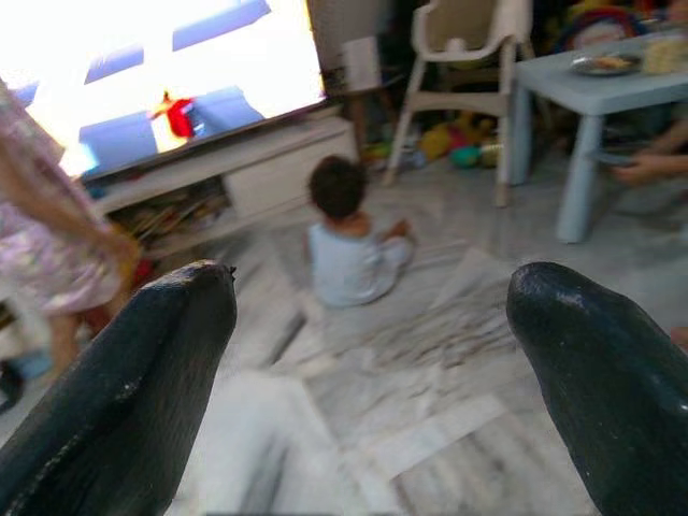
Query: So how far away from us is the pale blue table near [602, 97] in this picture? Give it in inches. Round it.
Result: 43
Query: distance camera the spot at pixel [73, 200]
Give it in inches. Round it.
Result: 42
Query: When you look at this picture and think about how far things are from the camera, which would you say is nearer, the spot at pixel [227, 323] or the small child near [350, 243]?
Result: spot at pixel [227, 323]
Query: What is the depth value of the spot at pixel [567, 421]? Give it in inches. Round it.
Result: 3
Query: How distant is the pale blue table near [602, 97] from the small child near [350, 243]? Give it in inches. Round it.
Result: 29
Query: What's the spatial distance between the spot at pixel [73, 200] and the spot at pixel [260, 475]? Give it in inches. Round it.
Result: 31
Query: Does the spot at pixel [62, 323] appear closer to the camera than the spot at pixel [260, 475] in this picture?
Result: Nope.
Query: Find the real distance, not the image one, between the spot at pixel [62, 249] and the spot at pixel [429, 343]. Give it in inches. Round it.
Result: 36
